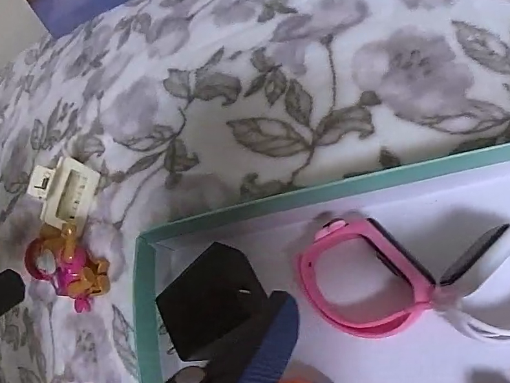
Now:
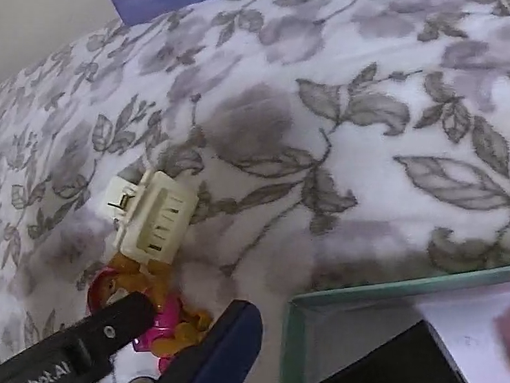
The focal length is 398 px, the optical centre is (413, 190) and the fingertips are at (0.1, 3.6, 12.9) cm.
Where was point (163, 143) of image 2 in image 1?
[76, 134]
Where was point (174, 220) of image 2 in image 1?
[82, 193]
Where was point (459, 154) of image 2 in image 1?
[273, 113]
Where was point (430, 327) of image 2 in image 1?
[229, 250]
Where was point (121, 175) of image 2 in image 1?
[49, 165]
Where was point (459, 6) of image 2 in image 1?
out of view
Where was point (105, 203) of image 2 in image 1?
[33, 187]
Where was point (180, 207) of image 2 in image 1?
[86, 183]
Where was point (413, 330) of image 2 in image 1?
[209, 250]
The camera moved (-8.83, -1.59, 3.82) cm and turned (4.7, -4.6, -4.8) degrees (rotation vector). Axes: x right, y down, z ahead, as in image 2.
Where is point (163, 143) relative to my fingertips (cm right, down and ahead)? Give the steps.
Same point in image 1: (76, 134)
Lens distortion: too large to triangulate
Estimated depth: about 22.1 cm
Right of the camera: about -16.2 cm
Down from the camera: about -3.0 cm
Offset = (right, down, depth) - fingertips = (-16.2, -3.0, 22.1) - (0.1, 3.6, 12.9) = (-16.3, -6.6, 9.2) cm
If I closed now, would that point be between the fingertips? no
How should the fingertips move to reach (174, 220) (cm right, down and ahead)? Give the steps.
Same point in image 1: (82, 193)
Lens distortion: too large to triangulate
Estimated depth: about 19.9 cm
Right of the camera: about -13.7 cm
Down from the camera: about 1.7 cm
Offset = (right, down, depth) - fingertips = (-13.7, 1.7, 19.9) - (0.1, 3.6, 12.9) = (-13.8, -1.9, 7.0) cm
If I closed now, would that point be between the fingertips? no
